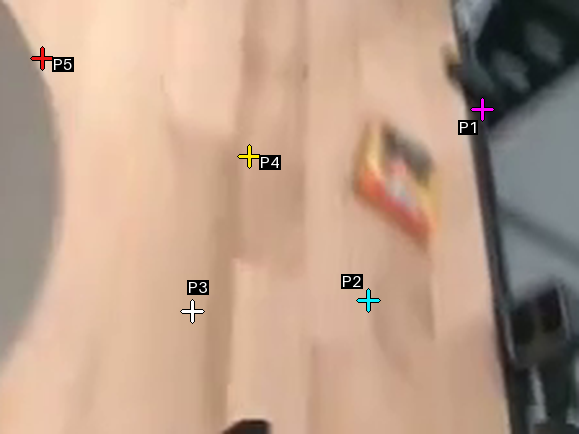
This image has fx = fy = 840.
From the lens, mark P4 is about 19.2 inches away.
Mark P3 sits 15.9 inches from the camera.
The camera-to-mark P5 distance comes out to 17.1 inches.
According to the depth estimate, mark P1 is 26.5 inches from the camera.
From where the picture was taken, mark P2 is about 18.9 inches away.
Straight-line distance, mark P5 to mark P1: 14.4 inches.
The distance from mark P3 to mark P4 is 4.6 inches.
